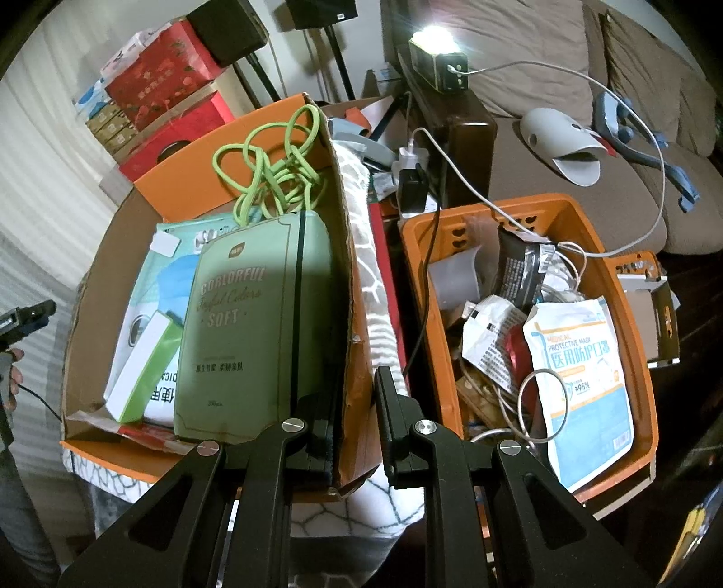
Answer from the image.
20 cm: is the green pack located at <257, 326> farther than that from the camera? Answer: no
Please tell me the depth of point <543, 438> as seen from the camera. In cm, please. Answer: 16.4 cm
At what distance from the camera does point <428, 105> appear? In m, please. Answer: 0.357 m
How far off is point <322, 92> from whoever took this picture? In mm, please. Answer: 854 mm
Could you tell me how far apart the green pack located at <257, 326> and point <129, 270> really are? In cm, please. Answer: 23.9 cm
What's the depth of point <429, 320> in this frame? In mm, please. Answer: 262 mm
